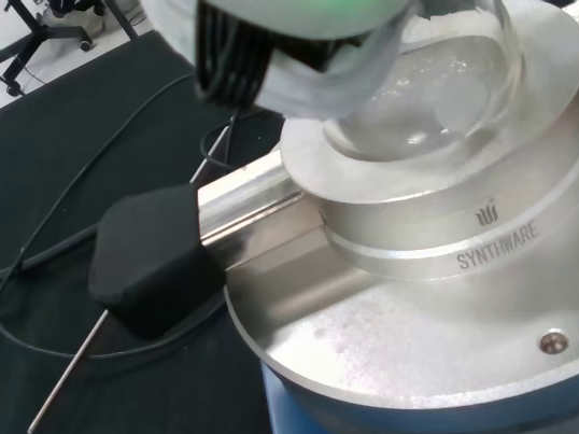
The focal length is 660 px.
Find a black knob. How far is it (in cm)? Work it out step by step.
Position in the image: (146, 259)
Endpoints: (88, 285), (204, 247)
Size in pixels = √((204 − 88)² + (285 − 247)²) = 122 px
Real size ≈ 3.2 cm
Depth = focal length × real size ÷ size in pixels = 660 × 3.2 ÷ 122 = 17.3 cm
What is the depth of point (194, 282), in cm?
16.6
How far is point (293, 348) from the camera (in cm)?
16.0
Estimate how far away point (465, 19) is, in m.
0.17
